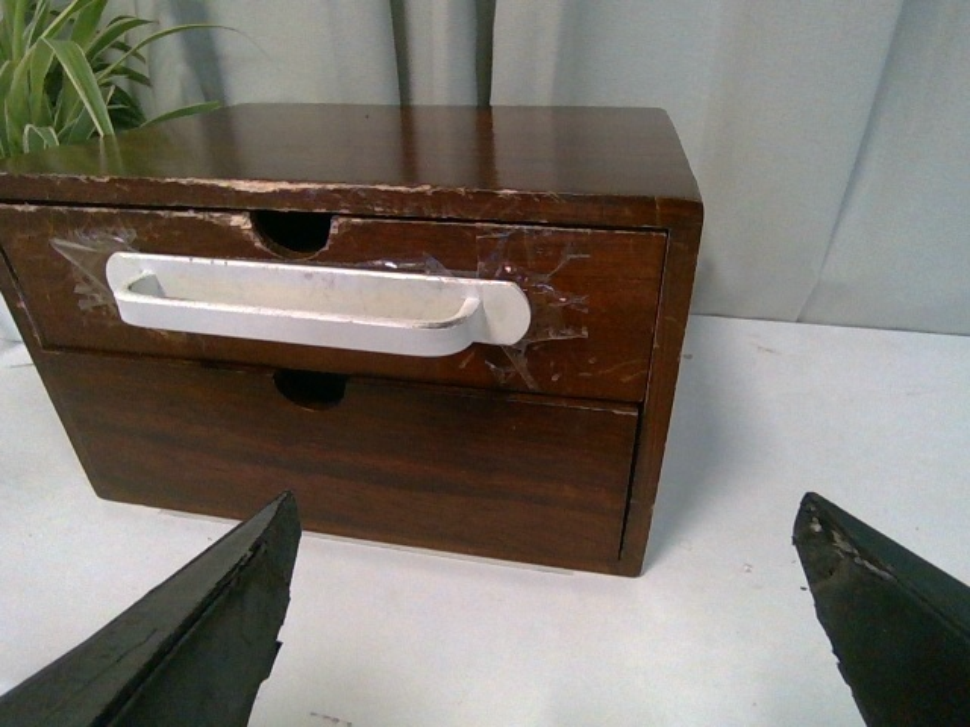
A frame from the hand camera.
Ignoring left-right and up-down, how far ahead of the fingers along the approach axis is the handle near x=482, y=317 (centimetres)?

16.1

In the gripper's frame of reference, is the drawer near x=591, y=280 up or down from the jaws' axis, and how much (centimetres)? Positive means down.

2.3

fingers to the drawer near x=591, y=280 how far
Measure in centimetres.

16.3

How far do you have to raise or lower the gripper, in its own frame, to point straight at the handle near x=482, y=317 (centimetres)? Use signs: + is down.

4.1

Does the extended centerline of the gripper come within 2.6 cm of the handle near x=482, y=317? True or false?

false

